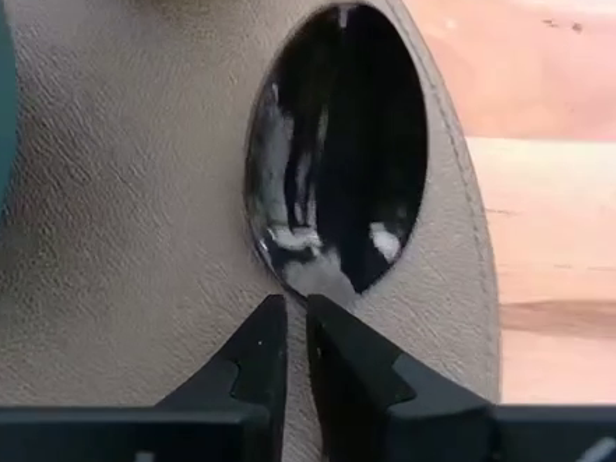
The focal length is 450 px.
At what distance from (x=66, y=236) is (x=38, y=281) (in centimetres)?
1.3

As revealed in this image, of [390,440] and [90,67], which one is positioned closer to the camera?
[390,440]

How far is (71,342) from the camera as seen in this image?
0.106 metres

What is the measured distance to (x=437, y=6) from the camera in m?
0.132

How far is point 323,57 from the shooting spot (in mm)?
110

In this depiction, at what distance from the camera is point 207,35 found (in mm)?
118

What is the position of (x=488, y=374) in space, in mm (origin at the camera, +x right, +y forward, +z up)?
(46, 120, -37)

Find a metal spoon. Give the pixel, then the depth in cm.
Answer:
(338,145), 11.1 cm

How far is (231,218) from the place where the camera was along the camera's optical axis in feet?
0.377

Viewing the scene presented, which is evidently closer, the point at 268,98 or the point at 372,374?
the point at 372,374

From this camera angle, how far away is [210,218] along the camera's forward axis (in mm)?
114

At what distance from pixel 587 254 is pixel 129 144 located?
0.413 ft

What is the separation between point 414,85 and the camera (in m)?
0.116

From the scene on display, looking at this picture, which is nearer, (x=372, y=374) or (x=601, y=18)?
(x=372, y=374)

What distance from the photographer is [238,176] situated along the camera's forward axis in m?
0.116

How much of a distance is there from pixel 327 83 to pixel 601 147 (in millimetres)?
81

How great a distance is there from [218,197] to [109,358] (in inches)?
1.92

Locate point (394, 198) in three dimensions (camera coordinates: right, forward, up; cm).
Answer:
(2.1, 11.5, 0.8)
